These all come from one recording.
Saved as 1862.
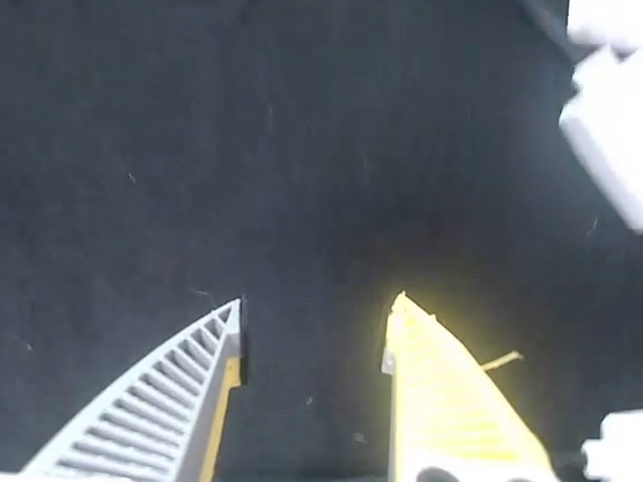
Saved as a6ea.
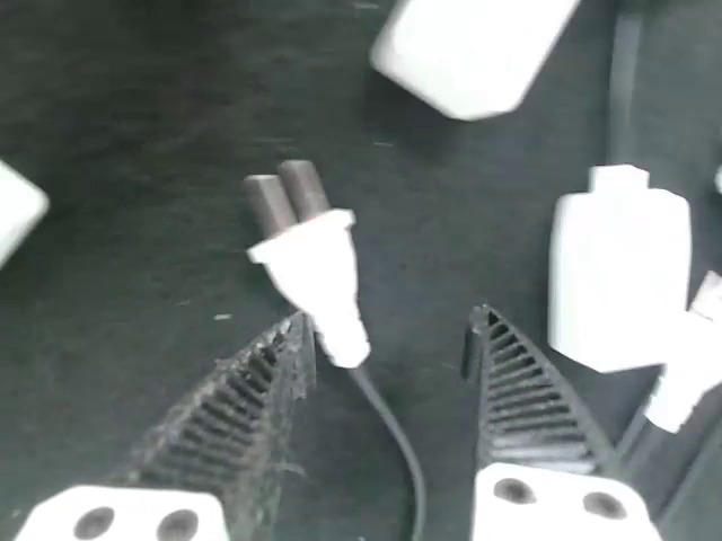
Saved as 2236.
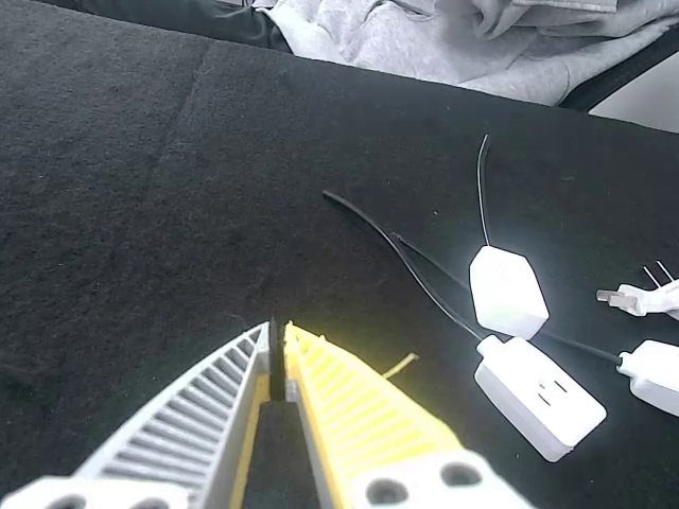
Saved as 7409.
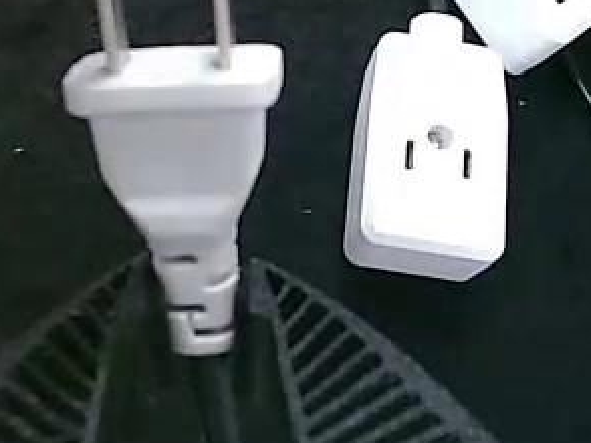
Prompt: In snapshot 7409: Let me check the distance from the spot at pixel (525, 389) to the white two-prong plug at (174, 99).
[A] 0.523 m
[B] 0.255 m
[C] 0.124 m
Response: [C]

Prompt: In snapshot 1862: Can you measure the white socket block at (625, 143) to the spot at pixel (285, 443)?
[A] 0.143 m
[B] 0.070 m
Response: [A]

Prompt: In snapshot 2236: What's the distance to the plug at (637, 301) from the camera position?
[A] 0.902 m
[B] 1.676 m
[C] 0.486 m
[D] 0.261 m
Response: [D]

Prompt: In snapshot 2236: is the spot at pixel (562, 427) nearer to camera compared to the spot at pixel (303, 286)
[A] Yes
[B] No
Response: [A]

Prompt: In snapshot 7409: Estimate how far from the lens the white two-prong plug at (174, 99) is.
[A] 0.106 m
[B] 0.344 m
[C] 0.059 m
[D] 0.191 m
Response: [A]

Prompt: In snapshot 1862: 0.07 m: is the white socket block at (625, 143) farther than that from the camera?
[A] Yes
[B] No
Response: [A]

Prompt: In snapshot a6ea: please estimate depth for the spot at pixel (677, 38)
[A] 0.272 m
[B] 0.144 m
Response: [B]

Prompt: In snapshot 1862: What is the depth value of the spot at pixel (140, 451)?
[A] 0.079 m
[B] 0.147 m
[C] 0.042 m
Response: [A]

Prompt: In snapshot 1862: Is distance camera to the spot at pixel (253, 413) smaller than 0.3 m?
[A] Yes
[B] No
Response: [A]

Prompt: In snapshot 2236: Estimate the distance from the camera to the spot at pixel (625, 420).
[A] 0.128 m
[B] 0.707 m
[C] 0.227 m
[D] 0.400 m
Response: [C]

